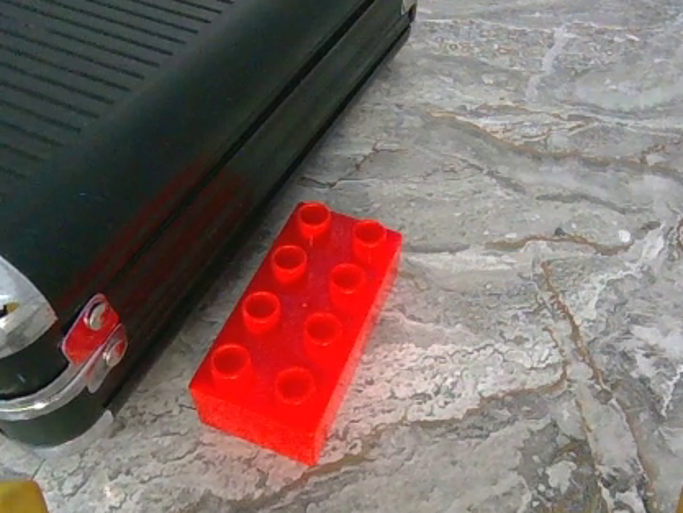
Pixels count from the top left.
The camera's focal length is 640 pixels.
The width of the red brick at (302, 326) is 1.3 inches.
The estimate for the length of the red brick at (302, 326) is 2.6 inches.
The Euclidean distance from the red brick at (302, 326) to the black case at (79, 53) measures 3.1 inches.
